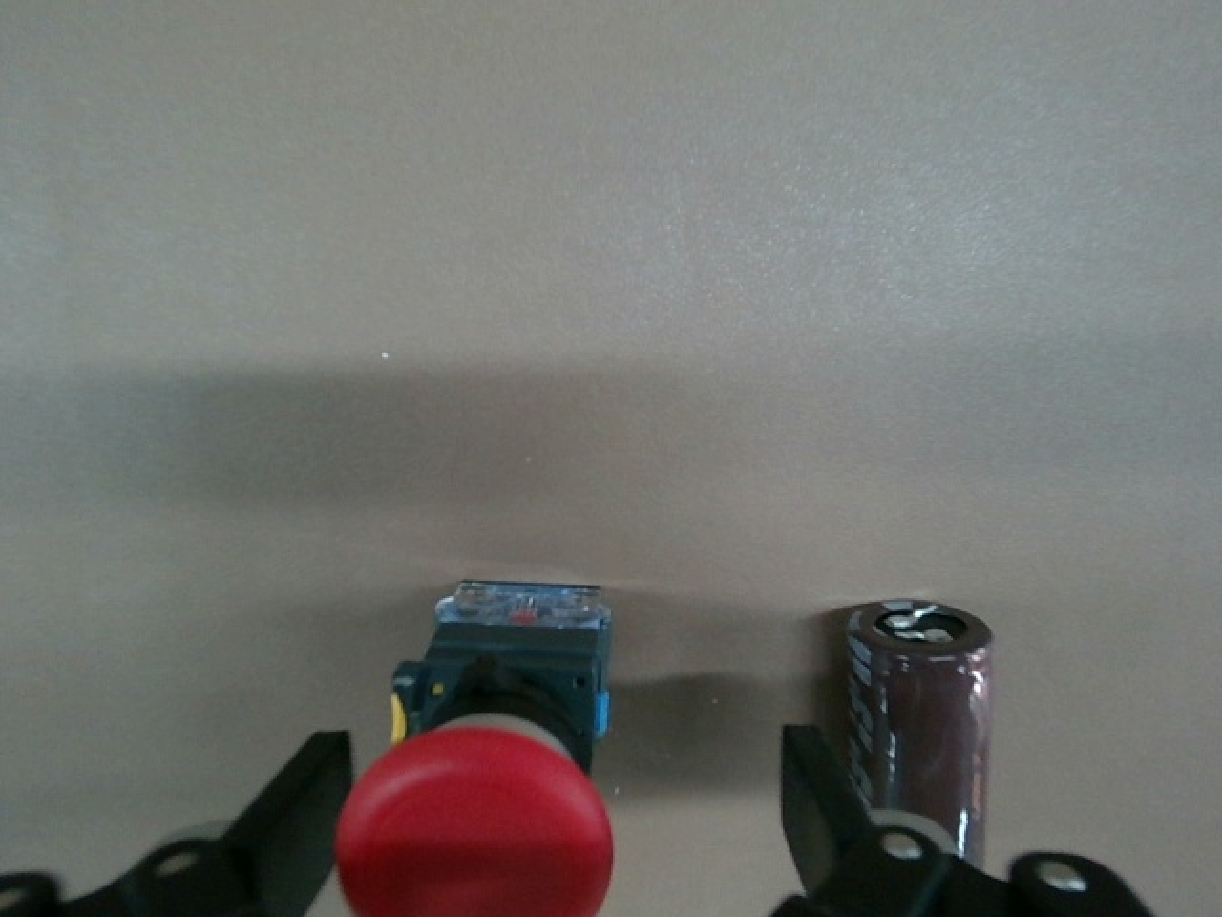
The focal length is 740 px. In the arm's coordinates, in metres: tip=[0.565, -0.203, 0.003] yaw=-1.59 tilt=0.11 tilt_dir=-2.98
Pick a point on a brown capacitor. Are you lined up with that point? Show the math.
Brown capacitor: pixel (917, 719)
Where the gripper would land: (573, 706)
Error right in the image ≈ 0.077 m
Error up in the image ≈ 0.006 m
Image right, in the arm's axes = (cos(yaw), sin(yaw)) = (cos(-1.59), sin(-1.59)) = (-0.019, -1.000)
Image up, in the arm's axes = (-sin(yaw), cos(yaw)) = (1.000, -0.019)
Move = error right × image right + error up × image up = 0.077 × (-0.019, -1.000) + 0.006 × (1.000, -0.019) = (0.005, -0.077) m
Goal = tip + move = (0.565, -0.203) + (0.005, -0.077) = (0.570, -0.280) m
Length of the move = √(0.005² + (-0.077)²) = 0.077 m
Lined up (within 0.02 m)? 0.077 ≥ 0.02, so no
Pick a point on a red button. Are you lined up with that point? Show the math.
Red button: pixel (476, 833)
Where the gripper would land: (573, 706)
Error right in the image ≈ -0.009 m
Error up in the image ≈ 0.024 m (measured parallel to the ground, though from here the point appears below the landing spot)
Image right, in the arm's axes = (cos(yaw), sin(yaw)) = (cos(-1.59), sin(-1.59)) = (-0.019, -1.000)
Image up, in the arm's axes = (-sin(yaw), cos(yaw)) = (1.000, -0.019)
Move = error right × image right + error up × image up = -0.009 × (-0.019, -1.000) + 0.024 × (1.000, -0.019) = (0.024, 0.009) m
Goal = tip + move = (0.565, -0.203) + (0.024, 0.009) = (0.589, -0.194) m
Length of the move = √(0.024² + 0.009²) = 0.026 m
Lined up (within 0.02 m)? 0.026 ≥ 0.02, so no
